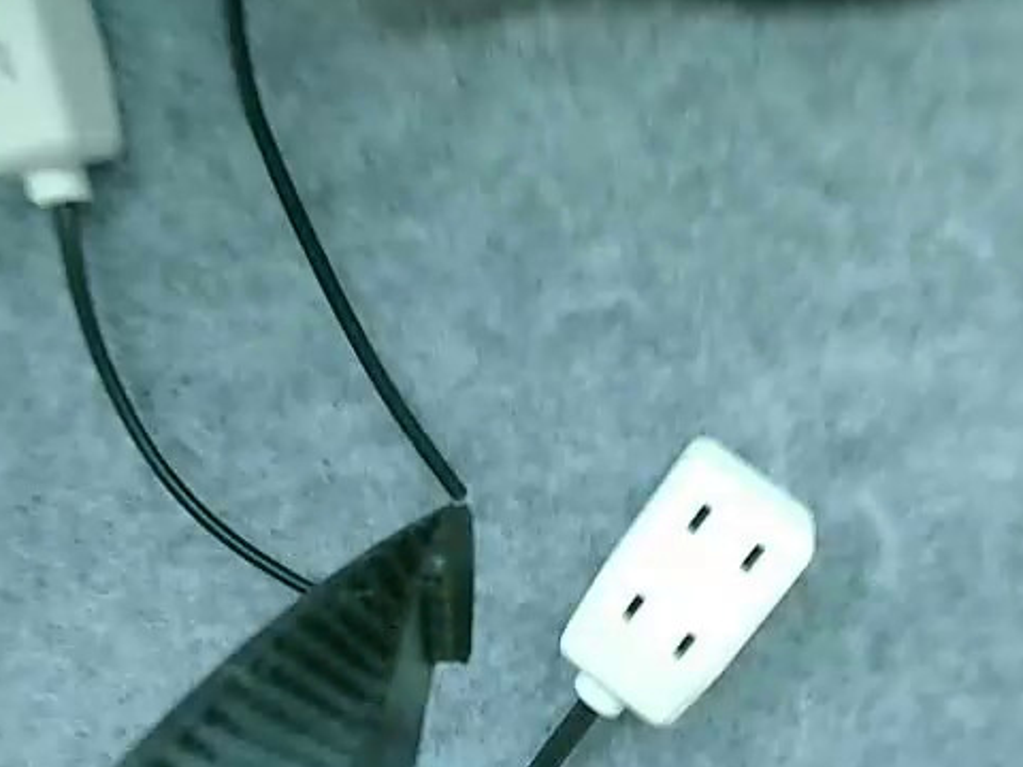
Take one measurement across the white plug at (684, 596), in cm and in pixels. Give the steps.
Actual size ~ 2.9 cm
Edges: (617, 548), (745, 640)
Size in the image = sqrt((745 - 617)**2 + (640 - 548)**2) = 158 px
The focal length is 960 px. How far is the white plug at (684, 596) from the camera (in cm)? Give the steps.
Depth = focal length * actual size / size in the image = 960 * 2.9 / 158 = 17.6 cm
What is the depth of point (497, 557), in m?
0.211
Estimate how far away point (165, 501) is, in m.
0.225
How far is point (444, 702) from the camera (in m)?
0.221
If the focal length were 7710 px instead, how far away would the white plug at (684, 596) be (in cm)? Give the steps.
Depth = focal length * actual size / size in the image = 7710 * 2.9 / 158 = 141.5 cm
